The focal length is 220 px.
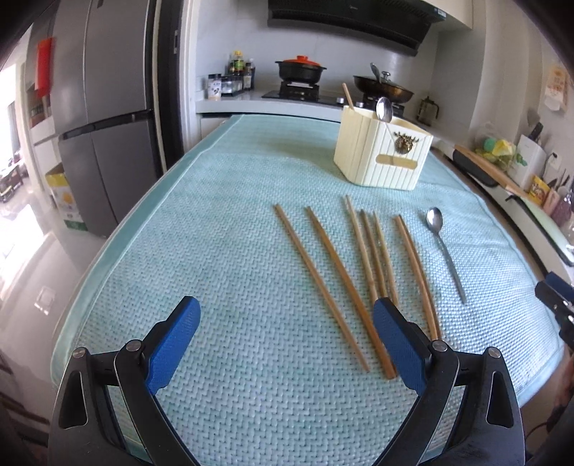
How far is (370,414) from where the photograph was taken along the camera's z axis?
4.59 inches

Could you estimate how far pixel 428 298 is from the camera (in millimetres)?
196

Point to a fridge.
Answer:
(107, 125)

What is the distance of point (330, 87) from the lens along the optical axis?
109.5cm

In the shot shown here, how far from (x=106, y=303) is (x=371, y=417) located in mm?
252

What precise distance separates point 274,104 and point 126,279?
752 millimetres

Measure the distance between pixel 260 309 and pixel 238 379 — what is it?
0.07 meters

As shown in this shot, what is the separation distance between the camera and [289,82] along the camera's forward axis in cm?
86.4

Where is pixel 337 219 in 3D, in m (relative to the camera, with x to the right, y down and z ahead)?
(0.070, -0.023, 0.291)

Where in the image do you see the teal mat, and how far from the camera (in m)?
(229, 222), 0.268 m

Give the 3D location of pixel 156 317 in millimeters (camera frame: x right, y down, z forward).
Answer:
(-113, 70, 162)

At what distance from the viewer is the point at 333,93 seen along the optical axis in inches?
43.82

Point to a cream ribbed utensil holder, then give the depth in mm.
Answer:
(382, 157), 337 mm

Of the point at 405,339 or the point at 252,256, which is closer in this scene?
the point at 405,339

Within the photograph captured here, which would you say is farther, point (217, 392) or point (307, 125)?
point (307, 125)

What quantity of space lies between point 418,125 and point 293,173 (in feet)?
2.78

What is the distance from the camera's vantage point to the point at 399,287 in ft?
0.70

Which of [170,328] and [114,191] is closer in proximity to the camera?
[170,328]

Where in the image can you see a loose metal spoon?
[445,251]

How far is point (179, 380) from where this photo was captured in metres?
0.13

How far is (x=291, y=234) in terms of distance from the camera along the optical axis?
0.26 metres
